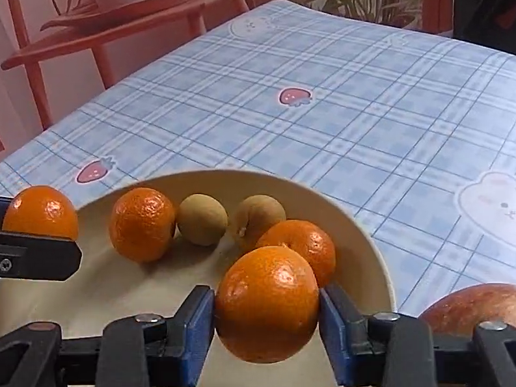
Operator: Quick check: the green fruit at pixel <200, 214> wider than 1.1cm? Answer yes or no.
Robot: Yes.
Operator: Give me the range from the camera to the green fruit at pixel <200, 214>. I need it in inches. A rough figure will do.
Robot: 10in.
